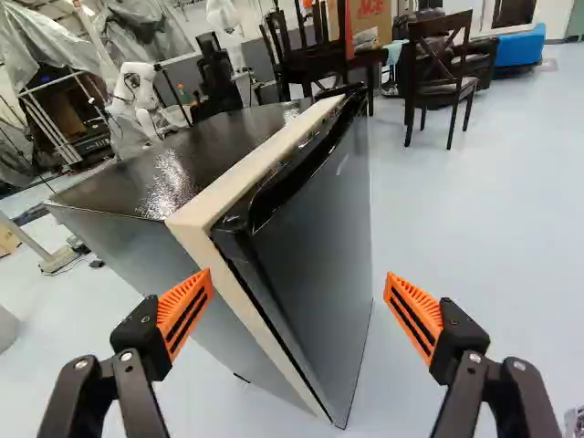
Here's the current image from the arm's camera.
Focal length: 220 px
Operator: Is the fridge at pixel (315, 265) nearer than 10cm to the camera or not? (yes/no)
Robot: No.
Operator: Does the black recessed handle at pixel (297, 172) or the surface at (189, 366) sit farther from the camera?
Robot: surface at (189, 366)
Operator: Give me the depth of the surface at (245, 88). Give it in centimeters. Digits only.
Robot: 178.5
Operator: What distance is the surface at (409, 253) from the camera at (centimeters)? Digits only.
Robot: 109.5
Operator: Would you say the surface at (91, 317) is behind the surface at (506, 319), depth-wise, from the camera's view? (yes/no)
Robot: Yes.
